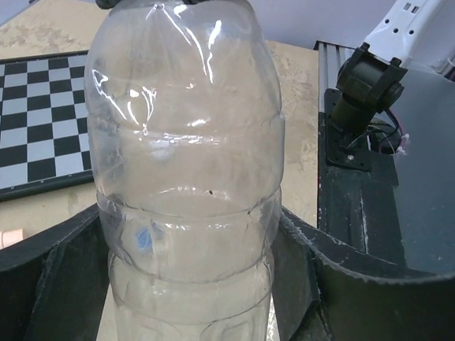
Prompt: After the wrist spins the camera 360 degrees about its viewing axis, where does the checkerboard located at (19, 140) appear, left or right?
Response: Left

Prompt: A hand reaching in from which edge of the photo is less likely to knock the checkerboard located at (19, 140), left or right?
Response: Right

